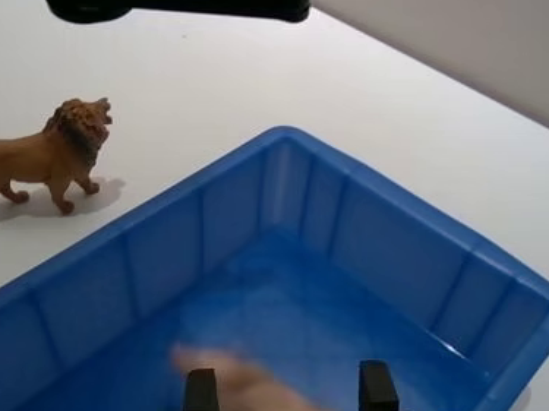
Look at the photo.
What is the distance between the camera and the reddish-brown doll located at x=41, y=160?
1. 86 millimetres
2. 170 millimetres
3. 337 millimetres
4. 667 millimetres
3. 337 millimetres
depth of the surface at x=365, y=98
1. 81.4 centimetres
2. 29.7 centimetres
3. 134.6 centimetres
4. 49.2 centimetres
4. 49.2 centimetres
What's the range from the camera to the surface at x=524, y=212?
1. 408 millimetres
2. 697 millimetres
1. 408 millimetres
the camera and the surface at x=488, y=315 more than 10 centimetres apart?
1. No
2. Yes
2. Yes
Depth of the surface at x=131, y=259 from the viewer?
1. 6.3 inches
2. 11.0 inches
2. 11.0 inches
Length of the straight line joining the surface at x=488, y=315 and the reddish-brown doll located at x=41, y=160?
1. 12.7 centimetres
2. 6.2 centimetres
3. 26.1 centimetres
3. 26.1 centimetres
